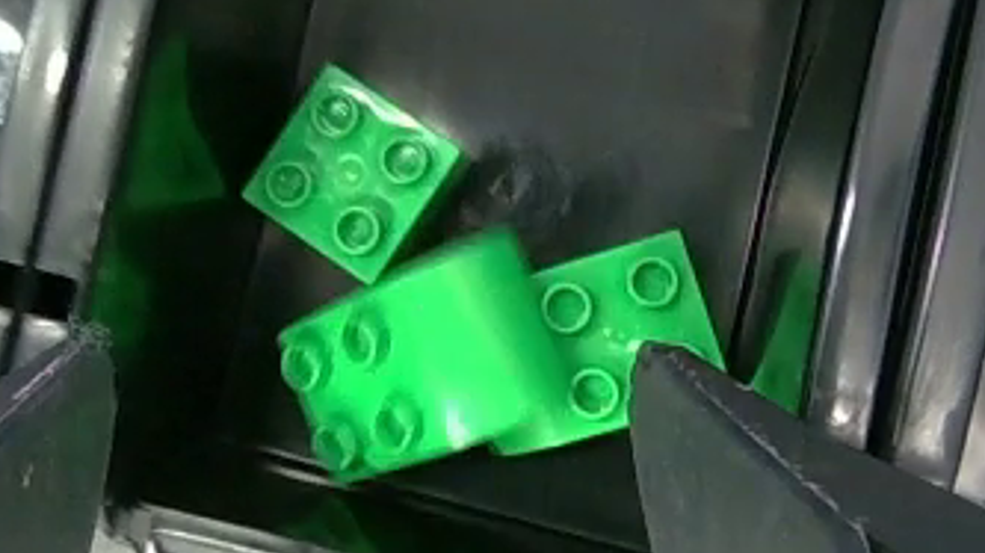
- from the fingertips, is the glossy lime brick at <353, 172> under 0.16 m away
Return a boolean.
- True
